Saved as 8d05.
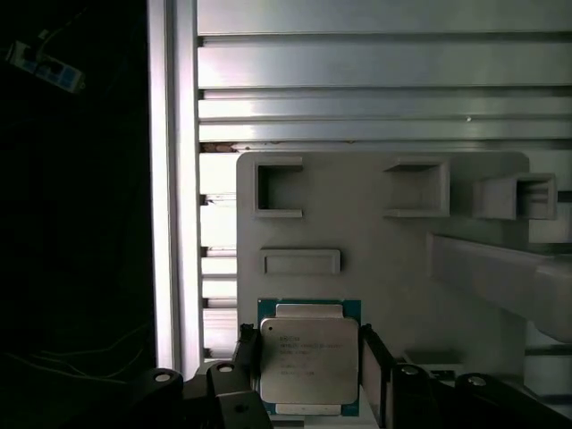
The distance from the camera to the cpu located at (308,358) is one hundred fifty-two millimetres.
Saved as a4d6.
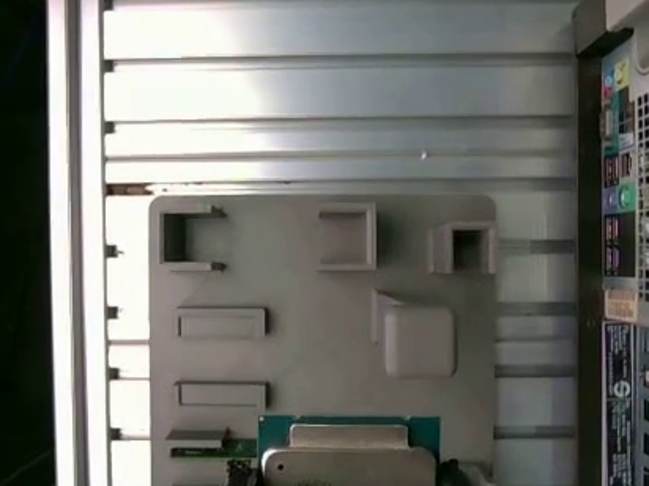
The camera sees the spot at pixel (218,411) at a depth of three hundred eighty-two millimetres.
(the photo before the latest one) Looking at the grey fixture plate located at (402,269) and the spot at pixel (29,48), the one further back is the spot at pixel (29,48).
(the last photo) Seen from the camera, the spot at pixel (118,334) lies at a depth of three hundred ninety-eight millimetres.
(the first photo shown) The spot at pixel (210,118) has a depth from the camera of two hundred sixty-nine millimetres.
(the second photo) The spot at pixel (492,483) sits three hundred sixty-seven millimetres from the camera.
